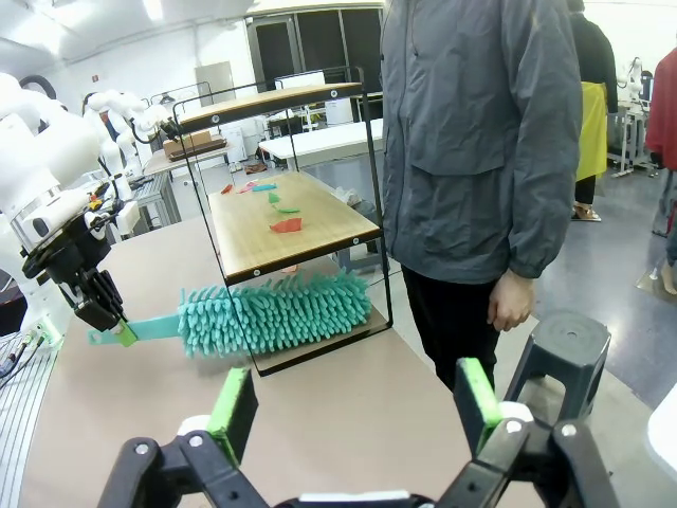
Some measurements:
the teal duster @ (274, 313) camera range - 52.4 cm
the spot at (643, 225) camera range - 221.7 cm
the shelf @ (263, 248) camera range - 48.1 cm
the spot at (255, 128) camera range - 605.4 cm
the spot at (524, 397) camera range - 122.3 cm
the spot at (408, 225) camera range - 69.3 cm
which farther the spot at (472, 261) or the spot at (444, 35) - The spot at (472, 261)
